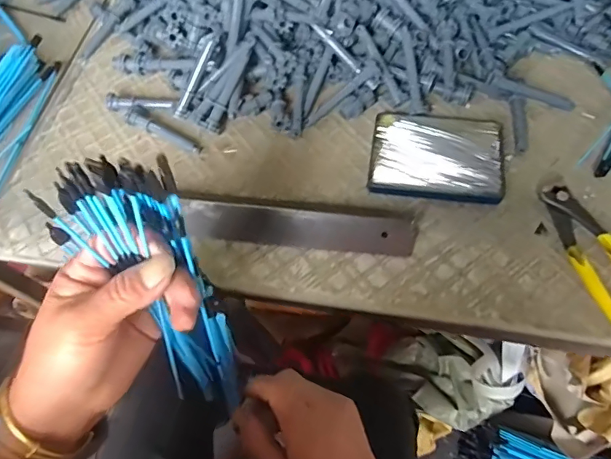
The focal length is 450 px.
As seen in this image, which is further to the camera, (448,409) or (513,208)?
(448,409)

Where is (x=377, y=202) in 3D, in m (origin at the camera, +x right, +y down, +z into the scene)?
(0.069, -0.026, 0.440)

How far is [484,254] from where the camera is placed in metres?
0.41

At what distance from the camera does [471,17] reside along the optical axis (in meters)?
0.51

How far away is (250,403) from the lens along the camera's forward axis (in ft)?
1.08

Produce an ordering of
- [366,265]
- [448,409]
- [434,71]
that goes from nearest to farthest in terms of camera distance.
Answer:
1. [366,265]
2. [434,71]
3. [448,409]

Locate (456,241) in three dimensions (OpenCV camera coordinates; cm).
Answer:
(13.8, 1.1, 41.6)

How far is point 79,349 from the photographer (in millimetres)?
241

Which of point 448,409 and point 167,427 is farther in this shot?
point 448,409

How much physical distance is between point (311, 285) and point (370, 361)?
684 millimetres

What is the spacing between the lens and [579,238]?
1.340ft

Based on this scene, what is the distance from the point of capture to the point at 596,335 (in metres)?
0.36

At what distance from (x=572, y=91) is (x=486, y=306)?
0.906 ft

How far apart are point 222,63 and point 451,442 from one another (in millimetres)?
924

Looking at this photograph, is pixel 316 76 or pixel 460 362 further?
pixel 460 362

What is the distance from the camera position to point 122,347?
0.28 metres

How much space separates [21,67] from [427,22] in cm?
46.2

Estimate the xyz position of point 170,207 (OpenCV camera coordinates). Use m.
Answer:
(-0.071, -0.012, 0.240)

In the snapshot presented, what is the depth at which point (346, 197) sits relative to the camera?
0.45m

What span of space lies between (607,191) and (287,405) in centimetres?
35.8

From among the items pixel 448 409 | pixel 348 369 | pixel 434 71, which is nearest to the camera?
pixel 434 71

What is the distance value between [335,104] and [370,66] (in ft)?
0.17

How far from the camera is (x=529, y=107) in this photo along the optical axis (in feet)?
1.59
